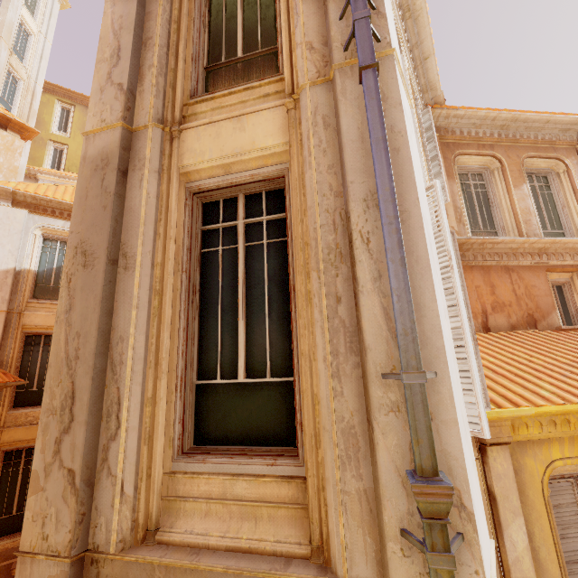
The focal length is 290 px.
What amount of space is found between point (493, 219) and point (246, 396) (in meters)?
9.29

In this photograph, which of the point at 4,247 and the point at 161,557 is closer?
the point at 161,557

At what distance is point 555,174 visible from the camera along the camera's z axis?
9.05 m

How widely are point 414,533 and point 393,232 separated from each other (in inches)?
70.8

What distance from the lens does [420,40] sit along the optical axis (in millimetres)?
6492

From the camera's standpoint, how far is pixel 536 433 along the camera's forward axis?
4387 mm

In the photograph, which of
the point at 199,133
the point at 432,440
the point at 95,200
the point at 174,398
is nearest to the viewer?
the point at 432,440

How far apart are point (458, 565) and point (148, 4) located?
6.13 meters

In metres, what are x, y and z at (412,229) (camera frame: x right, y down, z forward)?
(0.89, -0.43, 2.09)

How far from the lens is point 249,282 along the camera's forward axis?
291cm

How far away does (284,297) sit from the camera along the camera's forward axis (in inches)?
110

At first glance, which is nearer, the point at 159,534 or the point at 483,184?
the point at 159,534

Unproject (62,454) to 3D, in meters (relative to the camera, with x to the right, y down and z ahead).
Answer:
(-1.83, 1.34, 2.33)

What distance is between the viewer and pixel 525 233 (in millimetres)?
8023

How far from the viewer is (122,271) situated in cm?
275

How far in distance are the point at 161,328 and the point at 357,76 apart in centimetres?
283

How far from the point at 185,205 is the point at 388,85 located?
7.23ft

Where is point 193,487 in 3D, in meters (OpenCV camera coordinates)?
(-0.79, 1.63, 2.38)

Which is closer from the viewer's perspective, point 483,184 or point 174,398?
point 174,398

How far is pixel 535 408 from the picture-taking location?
399cm

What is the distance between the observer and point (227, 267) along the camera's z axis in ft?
9.87

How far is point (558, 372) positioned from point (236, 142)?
637cm

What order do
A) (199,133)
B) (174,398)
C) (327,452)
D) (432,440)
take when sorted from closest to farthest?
(432,440), (327,452), (174,398), (199,133)
